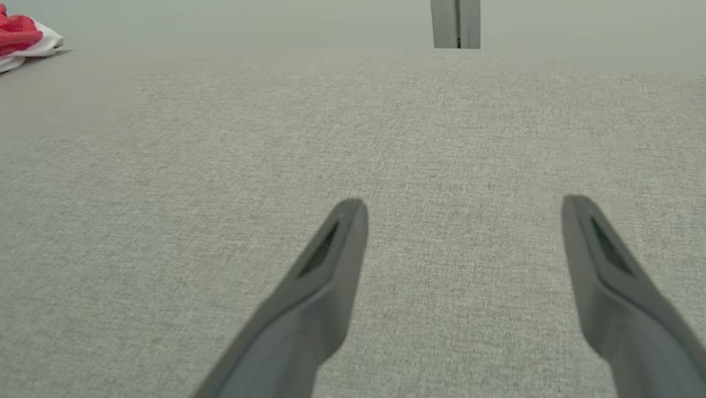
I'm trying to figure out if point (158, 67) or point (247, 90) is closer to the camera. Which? Point (247, 90).
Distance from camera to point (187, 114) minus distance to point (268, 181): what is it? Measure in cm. ~9 cm.
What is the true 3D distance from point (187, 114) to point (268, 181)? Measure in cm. ~12 cm.
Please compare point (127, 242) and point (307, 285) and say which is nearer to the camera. Point (307, 285).
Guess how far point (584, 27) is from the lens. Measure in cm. ~66 cm.
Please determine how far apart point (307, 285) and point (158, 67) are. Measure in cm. ~46 cm.
